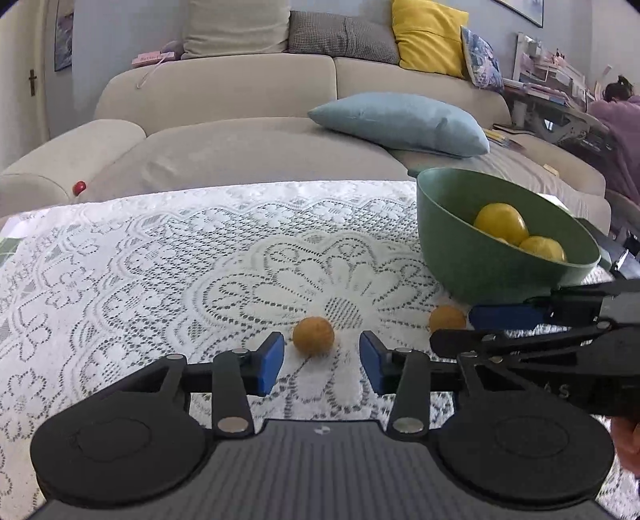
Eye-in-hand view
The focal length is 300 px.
The position of the small round brown fruit at (x=314, y=336), relative to the blue cushion at (x=399, y=121) in the camera's left/right, up/down and forward/back directions, is 188 mm to the left, 389 mm down and 445 mm back.
If the robot picked up the small round brown fruit at (x=314, y=336), it would carry it to the green bowl at (x=479, y=268) by moving it to the right in the frame.
The vertical direction in the picture that takes the blue cushion at (x=399, y=121) to the green bowl at (x=479, y=268) is down.
the depth move for the green bowl at (x=479, y=268) to reach the blue cushion at (x=399, y=121), relative to the camera, is farther
